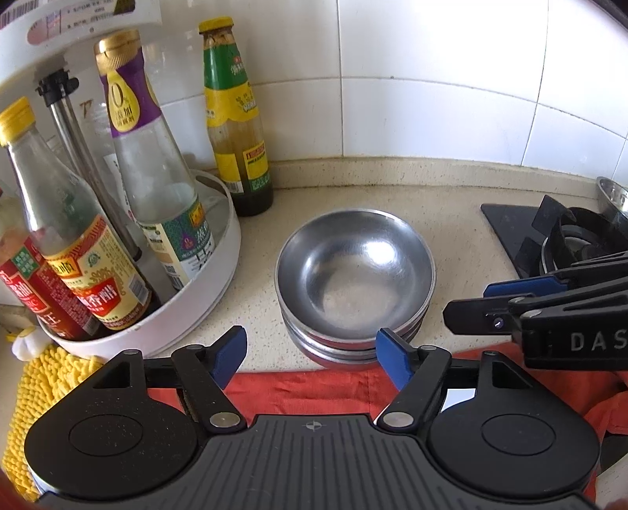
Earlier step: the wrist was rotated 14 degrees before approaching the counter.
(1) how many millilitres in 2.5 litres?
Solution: 2500 millilitres
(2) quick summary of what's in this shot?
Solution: A kitchen counter with sauce bottles in a white round rack, stacked metal bowls, a red cloth and black gripper parts in view.
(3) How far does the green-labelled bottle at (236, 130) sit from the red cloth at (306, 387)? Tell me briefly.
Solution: Approximately 27.9 cm.
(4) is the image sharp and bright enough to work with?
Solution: Yes, the scene is well lit and mostly in clear focus.
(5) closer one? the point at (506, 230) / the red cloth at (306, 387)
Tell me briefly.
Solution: The red cloth.
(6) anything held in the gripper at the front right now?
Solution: No, nothing held
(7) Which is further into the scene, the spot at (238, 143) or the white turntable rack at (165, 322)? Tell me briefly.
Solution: I think the spot at (238, 143).
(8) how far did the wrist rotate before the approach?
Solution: It rotated 14 degrees.
